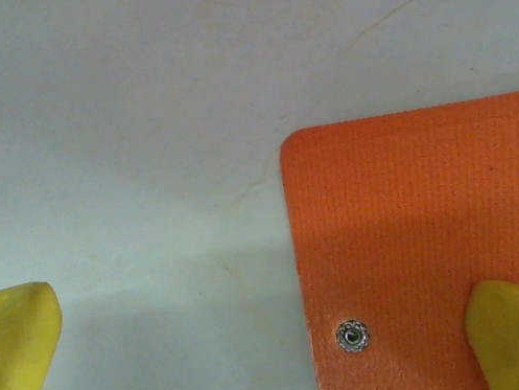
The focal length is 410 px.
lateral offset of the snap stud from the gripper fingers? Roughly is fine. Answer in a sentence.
Relative to the jaws, the side-to-side position of the snap stud is 0.02m right.
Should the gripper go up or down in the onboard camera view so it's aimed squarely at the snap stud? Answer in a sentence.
Seen from the hand camera, aiming at the snap stud calls for a shift down.
